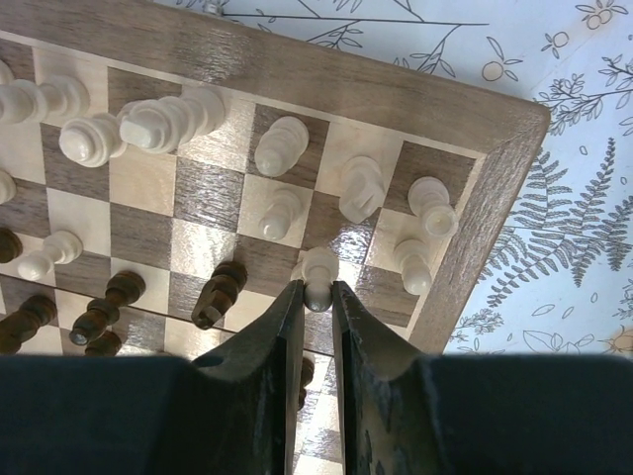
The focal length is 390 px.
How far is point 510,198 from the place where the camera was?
0.164 m

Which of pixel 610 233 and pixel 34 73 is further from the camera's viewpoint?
pixel 610 233

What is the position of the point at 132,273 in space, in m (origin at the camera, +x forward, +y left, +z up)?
(0.197, 0.096, -0.016)

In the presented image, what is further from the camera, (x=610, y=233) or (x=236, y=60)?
(x=610, y=233)

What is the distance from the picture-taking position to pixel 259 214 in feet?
0.579

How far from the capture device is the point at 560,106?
0.552ft

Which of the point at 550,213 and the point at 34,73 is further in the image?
the point at 550,213

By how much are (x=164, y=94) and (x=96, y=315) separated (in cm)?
10.0

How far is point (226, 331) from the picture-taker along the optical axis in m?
0.208

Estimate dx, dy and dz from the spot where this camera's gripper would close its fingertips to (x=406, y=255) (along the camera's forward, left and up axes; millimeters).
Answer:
(20, -39, 13)

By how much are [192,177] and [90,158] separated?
2.04 inches

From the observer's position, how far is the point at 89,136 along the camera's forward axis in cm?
12.0

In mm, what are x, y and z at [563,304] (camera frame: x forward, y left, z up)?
(212, -134, -35)

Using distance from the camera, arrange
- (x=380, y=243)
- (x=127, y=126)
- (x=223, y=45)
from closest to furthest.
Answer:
1. (x=127, y=126)
2. (x=223, y=45)
3. (x=380, y=243)

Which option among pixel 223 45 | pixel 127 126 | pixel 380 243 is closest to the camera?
pixel 127 126

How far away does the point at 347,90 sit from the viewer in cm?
15.0

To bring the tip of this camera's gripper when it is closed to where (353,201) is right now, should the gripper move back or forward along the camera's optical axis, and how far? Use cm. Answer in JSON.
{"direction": "back", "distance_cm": 1.8}

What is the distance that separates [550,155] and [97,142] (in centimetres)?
18.6

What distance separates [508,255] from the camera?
0.202 metres

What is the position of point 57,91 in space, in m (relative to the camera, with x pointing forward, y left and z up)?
(0.147, 0.101, 0.057)

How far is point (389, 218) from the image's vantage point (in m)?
0.172

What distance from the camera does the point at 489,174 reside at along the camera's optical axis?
16.0 centimetres

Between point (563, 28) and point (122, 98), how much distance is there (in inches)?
7.20

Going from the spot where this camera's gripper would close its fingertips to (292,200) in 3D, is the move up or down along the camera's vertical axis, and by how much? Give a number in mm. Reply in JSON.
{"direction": "up", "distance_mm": 37}

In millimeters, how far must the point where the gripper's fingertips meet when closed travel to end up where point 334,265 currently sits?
16

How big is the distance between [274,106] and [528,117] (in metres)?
0.100

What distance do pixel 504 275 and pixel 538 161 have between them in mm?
62
